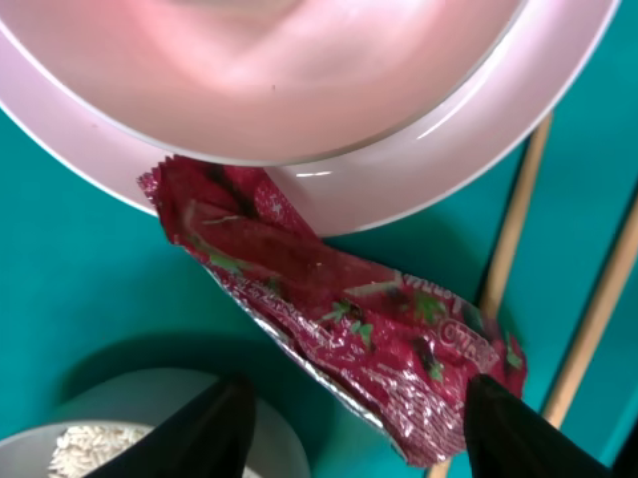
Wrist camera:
the surface at [257, 337] or the pale pink plate near [294, 92] in front:
The pale pink plate near [294, 92]
distant one of the surface at [20, 97], the surface at [134, 327]:
The surface at [134, 327]
viewer distance to the shiny red wrapper near [334, 299]:
112 mm
the surface at [475, 186] depth from viewpoint:
139 mm
distance the shiny red wrapper near [334, 299] to the pale pink plate near [294, 92]:
64 mm
